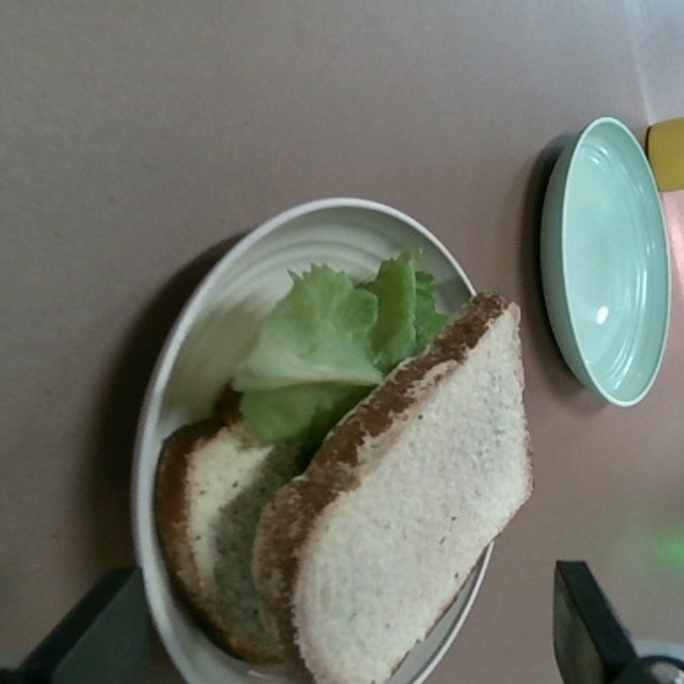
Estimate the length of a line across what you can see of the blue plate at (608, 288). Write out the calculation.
Physical size ≈ 19.8 cm
Edges: (595, 122), (615, 404)
Apparent size = sqrt((615 - 595)^2 + (404 - 122)^2) = 283 px
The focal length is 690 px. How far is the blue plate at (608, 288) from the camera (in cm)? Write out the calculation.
Depth = focal length * physical size / apparent size = 690 * 19.8 / 283 = 48.3 cm
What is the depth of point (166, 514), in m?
0.212
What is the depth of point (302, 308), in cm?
22.3
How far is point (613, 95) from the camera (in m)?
0.563
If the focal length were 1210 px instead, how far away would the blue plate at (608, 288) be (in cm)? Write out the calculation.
Depth = focal length * physical size / apparent size = 1210 * 19.8 / 283 = 84.7 cm
